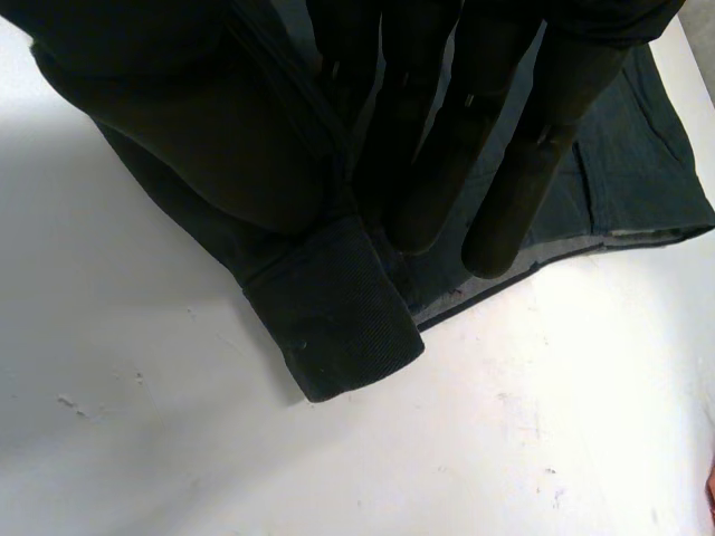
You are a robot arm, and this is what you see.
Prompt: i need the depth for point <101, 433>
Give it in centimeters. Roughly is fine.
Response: 11 centimeters from the camera.

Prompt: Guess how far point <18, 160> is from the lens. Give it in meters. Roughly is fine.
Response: The depth is 0.11 meters.

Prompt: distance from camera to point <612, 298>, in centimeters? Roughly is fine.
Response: Estimated at 27 centimeters.

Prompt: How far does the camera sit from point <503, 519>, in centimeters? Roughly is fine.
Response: I'd estimate 18 centimeters.

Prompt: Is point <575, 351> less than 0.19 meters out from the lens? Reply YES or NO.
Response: NO

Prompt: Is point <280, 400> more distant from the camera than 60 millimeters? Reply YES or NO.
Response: YES

